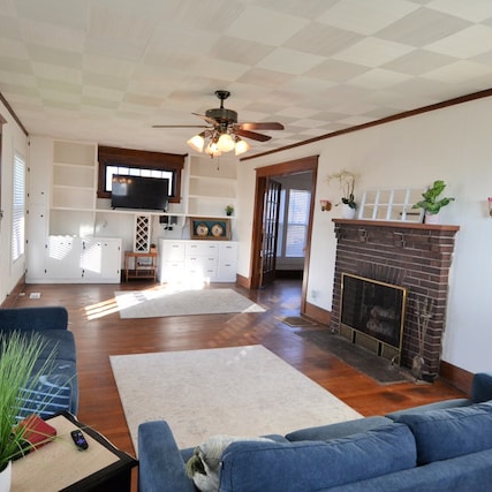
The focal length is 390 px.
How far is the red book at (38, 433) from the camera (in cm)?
153.0
